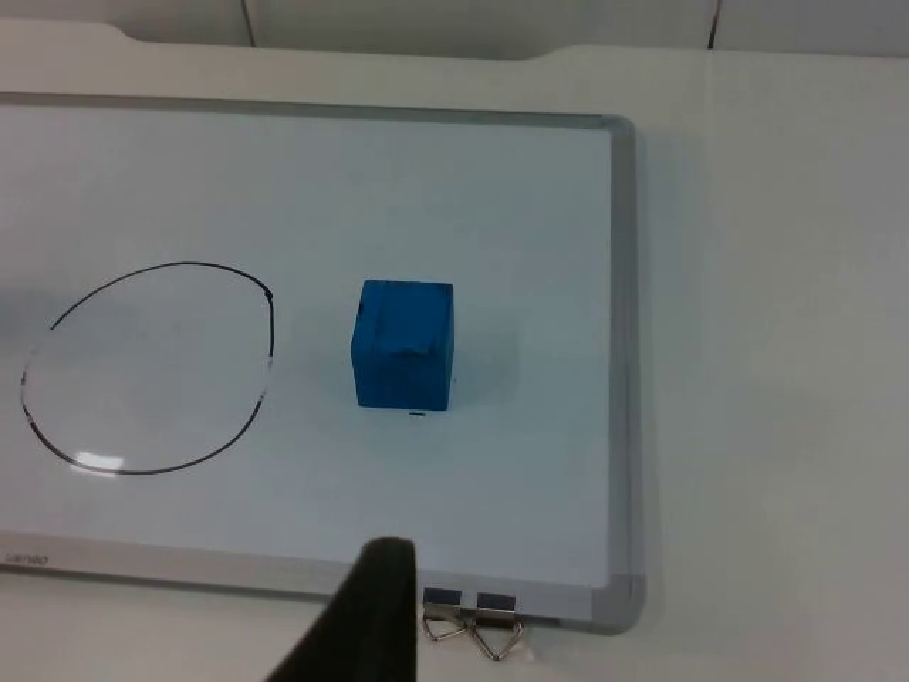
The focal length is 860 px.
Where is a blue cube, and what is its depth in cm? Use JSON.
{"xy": [404, 344], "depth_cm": 44.2}
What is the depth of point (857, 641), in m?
0.393
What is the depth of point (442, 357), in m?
0.446
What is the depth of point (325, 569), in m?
0.420
